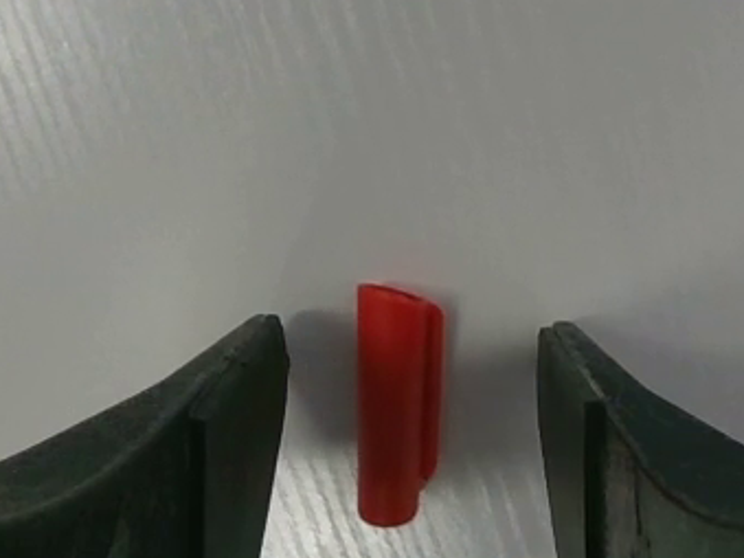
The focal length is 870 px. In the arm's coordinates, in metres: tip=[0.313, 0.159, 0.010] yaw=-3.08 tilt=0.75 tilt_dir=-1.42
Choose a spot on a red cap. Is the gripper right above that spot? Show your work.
Red cap: at (398, 405)
Where the gripper would land: (426, 330)
Offset right in the picture ≈ -0.004 m
Offset up in the picture ≈ -0.012 m
Picture right, in the arm's axes = (cos(yaw), sin(yaw)) = (cos(-3.08), sin(-3.08)) = (-0.998, -0.062)
Picture up, in the arm's axes = (-sin(yaw), cos(yaw)) = (0.062, -0.998)
Move = offset right × picture right + offset up × picture up = -0.004 × (-0.998, -0.062) + (-0.012) × (0.062, -0.998) = (0.003, 0.012) m
Goal = tip + move = (0.313, 0.159) + (0.003, 0.012) = (0.316, 0.171) m
Length of the move = √(0.003² + 0.012²) = 0.012 m
Lined up (within 0.02 m)? 0.012 < 0.02, so yes
